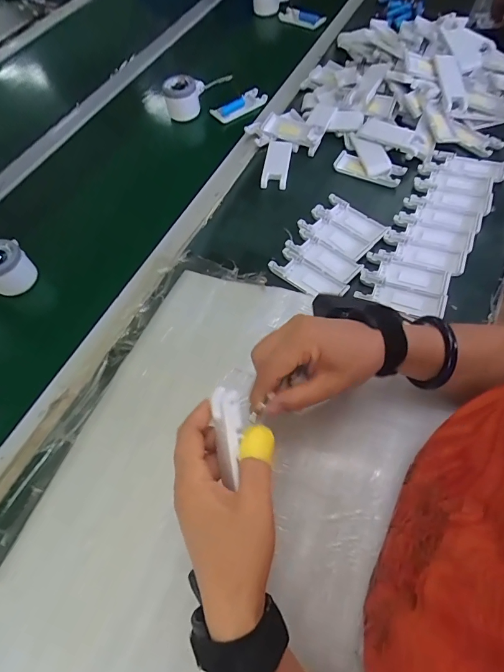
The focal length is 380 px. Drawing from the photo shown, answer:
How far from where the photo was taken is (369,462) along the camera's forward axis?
38.5 centimetres

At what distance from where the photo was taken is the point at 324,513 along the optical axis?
0.357 metres

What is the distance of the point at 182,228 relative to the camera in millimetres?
572

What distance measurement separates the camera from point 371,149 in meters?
0.596

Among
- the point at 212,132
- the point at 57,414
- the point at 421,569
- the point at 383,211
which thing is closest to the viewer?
the point at 421,569

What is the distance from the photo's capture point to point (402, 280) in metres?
0.490

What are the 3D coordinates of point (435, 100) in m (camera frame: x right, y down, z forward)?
(0.295, -0.378, 0.617)

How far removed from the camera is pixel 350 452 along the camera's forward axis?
388 mm

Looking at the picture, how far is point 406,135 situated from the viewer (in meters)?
0.581

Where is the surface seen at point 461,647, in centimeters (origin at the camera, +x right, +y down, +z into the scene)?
(11.4, 17.0, 20.9)

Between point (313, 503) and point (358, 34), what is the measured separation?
0.818 metres

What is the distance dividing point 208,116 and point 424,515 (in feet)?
2.275

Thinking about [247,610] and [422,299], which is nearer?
[247,610]

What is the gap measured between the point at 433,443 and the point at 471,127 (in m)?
0.560

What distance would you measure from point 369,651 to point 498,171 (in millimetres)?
624

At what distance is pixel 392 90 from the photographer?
62.3 cm

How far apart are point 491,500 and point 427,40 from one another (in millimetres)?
729

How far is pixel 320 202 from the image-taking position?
0.550 meters

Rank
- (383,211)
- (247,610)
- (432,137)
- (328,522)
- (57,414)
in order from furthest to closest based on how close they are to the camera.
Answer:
(432,137), (383,211), (57,414), (328,522), (247,610)

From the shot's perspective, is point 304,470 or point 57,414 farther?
point 57,414

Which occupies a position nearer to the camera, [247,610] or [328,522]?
[247,610]

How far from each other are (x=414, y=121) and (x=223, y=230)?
14.49 inches

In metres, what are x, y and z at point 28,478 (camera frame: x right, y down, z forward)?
(-0.231, 0.147, 0.396)
